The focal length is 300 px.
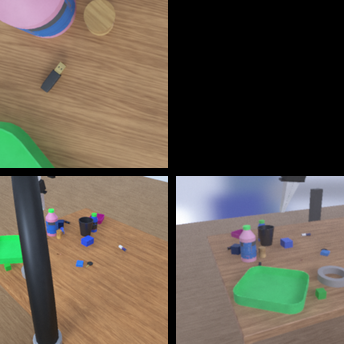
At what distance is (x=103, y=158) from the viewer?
0.342 metres

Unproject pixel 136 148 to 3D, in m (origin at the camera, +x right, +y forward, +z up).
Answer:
(0.060, 0.339, -0.074)

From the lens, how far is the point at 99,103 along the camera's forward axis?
1.110ft

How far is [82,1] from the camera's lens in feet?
1.089

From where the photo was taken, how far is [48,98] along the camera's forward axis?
34.2 centimetres

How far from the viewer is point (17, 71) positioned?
0.342 m

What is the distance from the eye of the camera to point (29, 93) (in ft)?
1.125

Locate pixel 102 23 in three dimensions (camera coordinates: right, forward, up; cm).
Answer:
(1.8, 28.9, 5.8)

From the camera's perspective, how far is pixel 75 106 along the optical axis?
0.340m

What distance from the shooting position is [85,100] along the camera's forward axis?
0.339m

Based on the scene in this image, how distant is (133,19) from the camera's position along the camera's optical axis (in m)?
0.330
